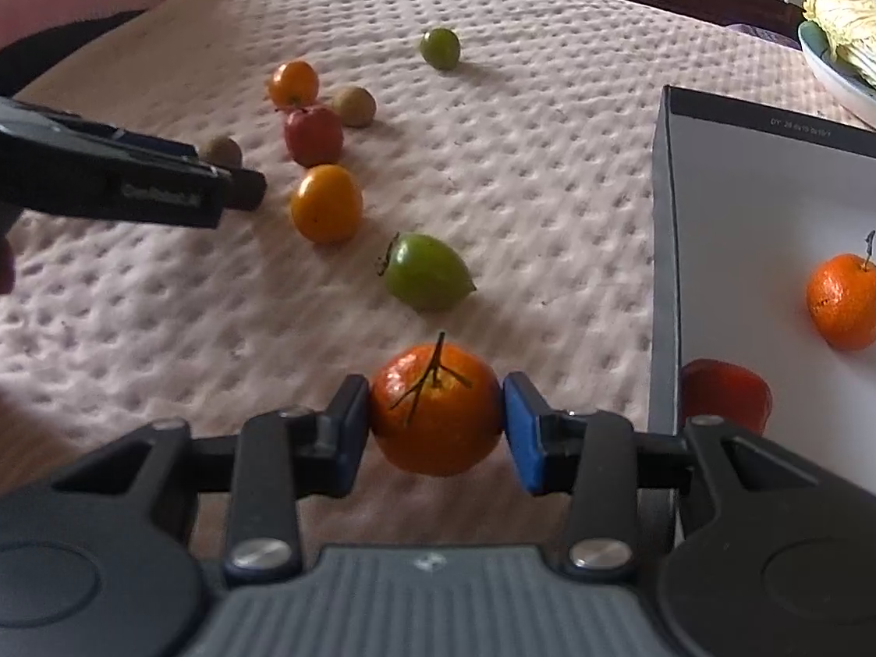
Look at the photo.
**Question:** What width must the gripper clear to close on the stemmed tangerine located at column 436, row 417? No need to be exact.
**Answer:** 32 mm

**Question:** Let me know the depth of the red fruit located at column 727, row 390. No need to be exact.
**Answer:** 153 mm

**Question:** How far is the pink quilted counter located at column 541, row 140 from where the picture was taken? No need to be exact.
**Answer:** 310 mm

